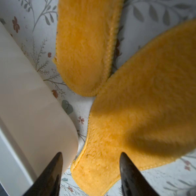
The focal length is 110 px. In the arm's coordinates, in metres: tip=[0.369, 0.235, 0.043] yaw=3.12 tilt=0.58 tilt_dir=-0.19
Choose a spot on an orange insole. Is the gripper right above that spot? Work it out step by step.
Orange insole: pixel (169, 84)
Going straight down, the gripper lands at: (105, 140)
Gap right in the picture ~ 0.043 m
Gap up in the picture ~ 0.063 m
Picture right, in the arm's axes = (cos(yaw), sin(yaw)) = (cos(3.12), sin(3.12)) = (-1.000, 0.022)
Picture up, in the arm's axes = (-sin(yaw), cos(yaw)) = (-0.022, -1.000)
Move = gap right * picture right + gap up * picture up = 0.043 * (-1.000, 0.022) + 0.063 * (-0.022, -1.000) = (-0.044, -0.062) m
New position = tip + move = (0.369, 0.235) + (-0.044, -0.062) = (0.325, 0.173) m
Length of the move = sqrt((-0.044)**2 + (-0.062)**2) = 0.076 m
Lined up (within 0.02 m)? 0.076 >= 0.02, so no
